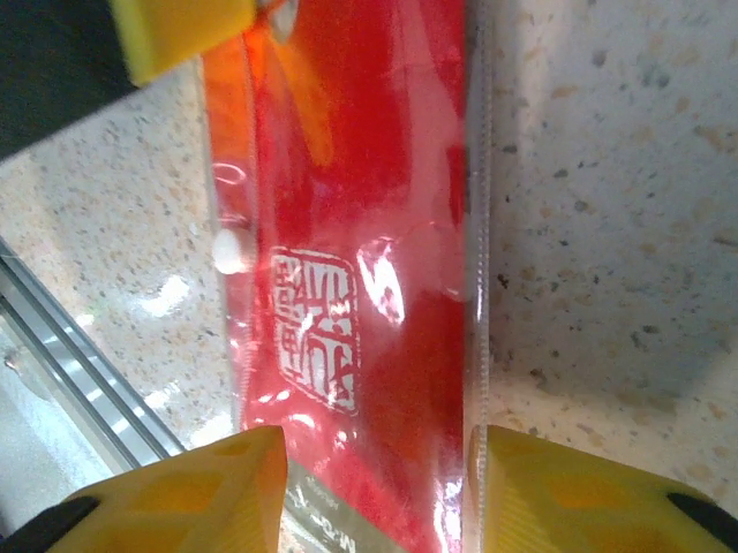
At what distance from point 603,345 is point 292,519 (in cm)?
10.0

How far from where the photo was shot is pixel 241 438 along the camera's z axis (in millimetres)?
84

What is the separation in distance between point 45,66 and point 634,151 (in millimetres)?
97

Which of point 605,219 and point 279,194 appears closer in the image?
point 605,219

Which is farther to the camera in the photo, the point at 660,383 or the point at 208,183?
the point at 208,183

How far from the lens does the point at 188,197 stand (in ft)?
0.46

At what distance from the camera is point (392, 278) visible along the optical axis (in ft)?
0.29

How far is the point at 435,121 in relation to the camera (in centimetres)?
8.1

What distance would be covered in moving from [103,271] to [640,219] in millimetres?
193

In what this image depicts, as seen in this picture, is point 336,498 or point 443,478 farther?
point 336,498

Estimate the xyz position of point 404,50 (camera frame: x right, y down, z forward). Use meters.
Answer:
(0.006, -0.042, 0.082)

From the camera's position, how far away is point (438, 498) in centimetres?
9.4

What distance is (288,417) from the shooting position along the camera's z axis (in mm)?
120

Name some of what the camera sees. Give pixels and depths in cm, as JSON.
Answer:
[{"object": "pencil case", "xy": [369, 230], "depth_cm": 9.2}]

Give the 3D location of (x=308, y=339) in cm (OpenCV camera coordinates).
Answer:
(-1.5, 1.4, 10.9)

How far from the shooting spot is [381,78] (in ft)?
0.28

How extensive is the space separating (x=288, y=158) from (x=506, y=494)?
0.269 ft

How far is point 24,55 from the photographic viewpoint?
7.3 cm
